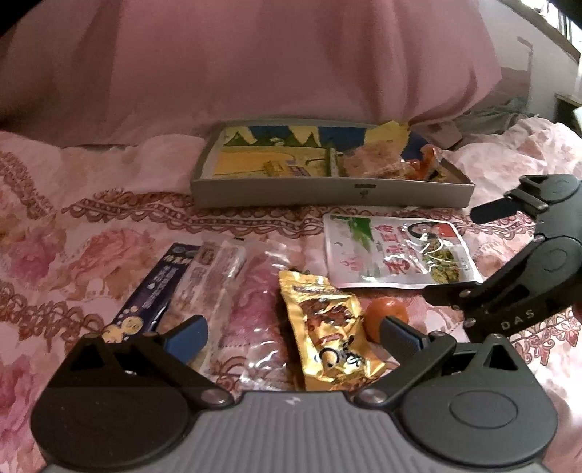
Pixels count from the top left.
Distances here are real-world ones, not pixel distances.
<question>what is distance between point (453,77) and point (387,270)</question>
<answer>460 millimeters</answer>
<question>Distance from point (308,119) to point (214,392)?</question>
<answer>480 millimeters</answer>
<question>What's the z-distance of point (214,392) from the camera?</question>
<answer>61 millimeters</answer>
